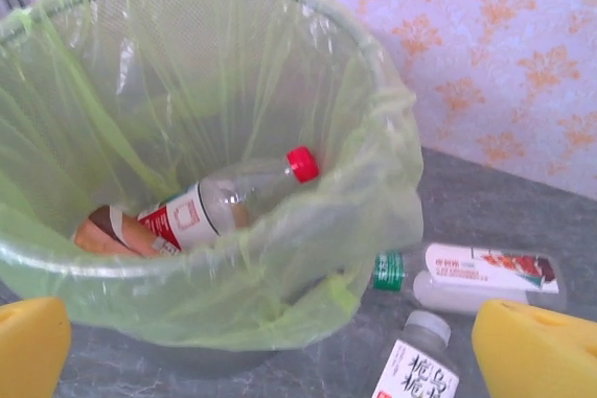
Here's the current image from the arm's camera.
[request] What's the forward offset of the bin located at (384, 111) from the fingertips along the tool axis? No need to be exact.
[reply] about 14 cm
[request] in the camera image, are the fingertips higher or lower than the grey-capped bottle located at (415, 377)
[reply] higher
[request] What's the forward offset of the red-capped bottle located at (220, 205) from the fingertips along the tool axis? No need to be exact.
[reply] about 24 cm
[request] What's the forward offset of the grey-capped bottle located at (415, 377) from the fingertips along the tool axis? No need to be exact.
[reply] about 16 cm
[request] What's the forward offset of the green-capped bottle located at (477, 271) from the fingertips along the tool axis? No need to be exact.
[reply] about 24 cm
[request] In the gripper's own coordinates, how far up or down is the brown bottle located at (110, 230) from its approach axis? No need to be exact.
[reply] 12 cm down
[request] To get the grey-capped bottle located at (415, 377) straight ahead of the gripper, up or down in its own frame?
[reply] down
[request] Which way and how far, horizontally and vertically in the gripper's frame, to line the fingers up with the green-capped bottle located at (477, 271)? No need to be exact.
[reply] 20 cm right; 19 cm down
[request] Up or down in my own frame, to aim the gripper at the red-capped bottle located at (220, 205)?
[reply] down
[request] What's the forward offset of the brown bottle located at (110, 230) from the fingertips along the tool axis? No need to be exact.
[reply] about 20 cm
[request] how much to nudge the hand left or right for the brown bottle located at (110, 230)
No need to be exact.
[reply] 13 cm left
